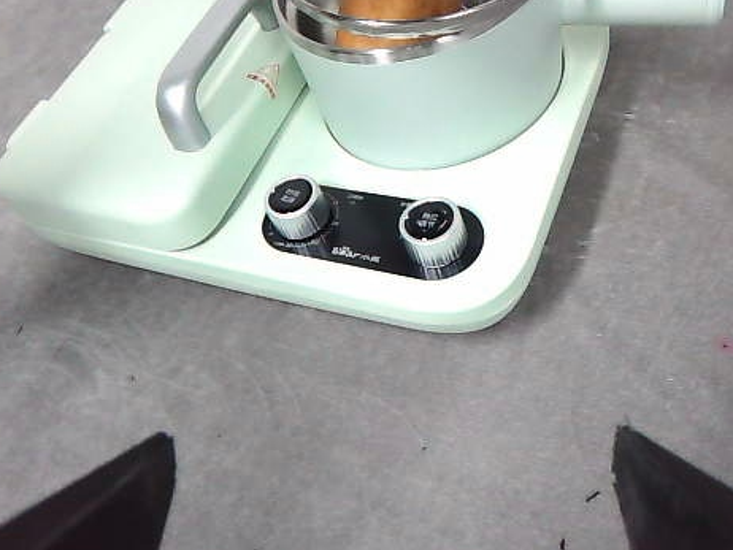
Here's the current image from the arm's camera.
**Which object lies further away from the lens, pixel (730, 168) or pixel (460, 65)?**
Pixel (730, 168), I'd say.

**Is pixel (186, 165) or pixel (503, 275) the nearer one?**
Closer: pixel (503, 275)

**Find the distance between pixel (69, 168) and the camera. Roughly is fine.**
Around 0.45m.

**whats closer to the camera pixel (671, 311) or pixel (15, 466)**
Pixel (671, 311) is closest.

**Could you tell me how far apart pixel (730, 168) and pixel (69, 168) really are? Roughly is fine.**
I'd say 0.40m.

